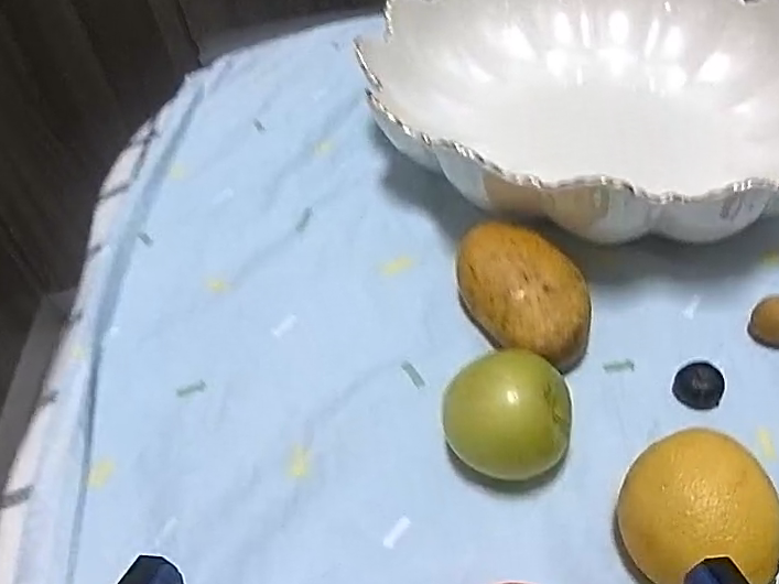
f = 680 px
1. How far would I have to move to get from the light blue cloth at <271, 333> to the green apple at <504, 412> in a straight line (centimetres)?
13.1 centimetres
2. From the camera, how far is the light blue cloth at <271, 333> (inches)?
About 12.1 inches.
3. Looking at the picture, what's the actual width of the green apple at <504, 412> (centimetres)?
Maybe 4.6 centimetres.
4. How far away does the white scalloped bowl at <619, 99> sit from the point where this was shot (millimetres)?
The white scalloped bowl at <619, 99> sits about 391 millimetres away.
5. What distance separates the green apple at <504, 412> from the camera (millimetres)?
Depth: 228 millimetres.
